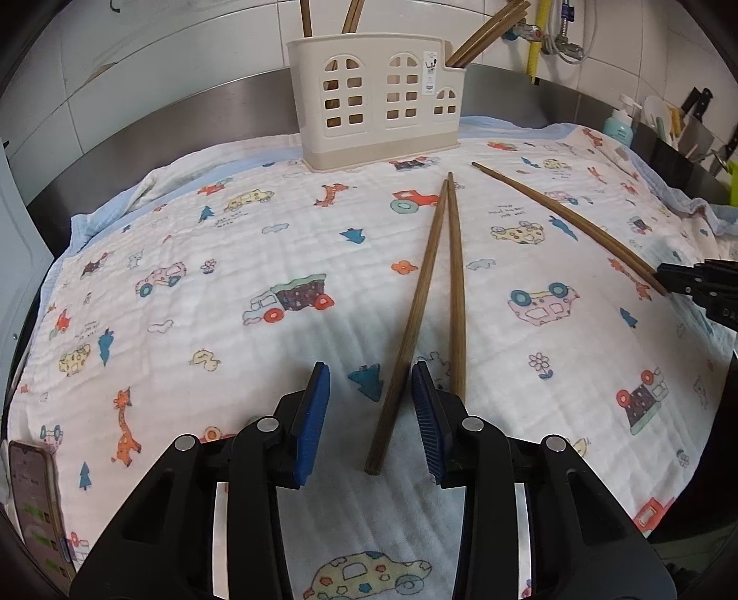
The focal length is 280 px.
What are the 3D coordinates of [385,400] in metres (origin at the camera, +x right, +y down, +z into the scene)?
(0.006, 0.045, 0.120)

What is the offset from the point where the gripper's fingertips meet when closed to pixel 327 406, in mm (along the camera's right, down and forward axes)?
(-20, 13, -11)

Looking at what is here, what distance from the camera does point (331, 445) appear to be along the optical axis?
0.352ft

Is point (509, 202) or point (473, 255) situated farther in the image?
point (509, 202)

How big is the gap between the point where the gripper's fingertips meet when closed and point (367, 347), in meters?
0.014

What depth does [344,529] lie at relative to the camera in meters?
0.084

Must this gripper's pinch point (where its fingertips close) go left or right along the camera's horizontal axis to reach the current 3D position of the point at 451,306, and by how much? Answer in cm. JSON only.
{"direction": "right", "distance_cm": 4.4}

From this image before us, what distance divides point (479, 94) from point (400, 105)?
9.81 inches

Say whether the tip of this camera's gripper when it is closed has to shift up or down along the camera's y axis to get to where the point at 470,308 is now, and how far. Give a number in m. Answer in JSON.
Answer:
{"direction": "up", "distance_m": 0.029}

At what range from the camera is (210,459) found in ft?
0.208

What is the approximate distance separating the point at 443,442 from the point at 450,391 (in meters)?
0.056

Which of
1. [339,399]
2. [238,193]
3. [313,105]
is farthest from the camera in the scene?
[238,193]

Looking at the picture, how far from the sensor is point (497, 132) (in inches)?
14.53

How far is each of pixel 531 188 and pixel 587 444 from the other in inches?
9.26

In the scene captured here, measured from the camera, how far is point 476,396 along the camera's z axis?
0.120m

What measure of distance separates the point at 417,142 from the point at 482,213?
13.2cm

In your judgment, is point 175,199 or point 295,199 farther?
point 175,199

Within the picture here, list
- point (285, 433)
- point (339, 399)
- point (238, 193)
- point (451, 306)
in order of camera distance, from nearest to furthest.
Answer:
point (285, 433), point (339, 399), point (451, 306), point (238, 193)

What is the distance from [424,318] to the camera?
149 millimetres

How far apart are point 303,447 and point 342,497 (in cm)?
4.3

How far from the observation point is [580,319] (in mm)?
142

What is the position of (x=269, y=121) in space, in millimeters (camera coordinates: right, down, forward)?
(-135, -231, 301)

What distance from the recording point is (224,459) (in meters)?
0.064

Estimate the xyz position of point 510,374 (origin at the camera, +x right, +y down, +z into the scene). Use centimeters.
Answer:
(6.8, 3.7, 12.5)

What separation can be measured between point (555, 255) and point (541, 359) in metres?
0.094

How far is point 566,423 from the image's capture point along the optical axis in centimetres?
10.4
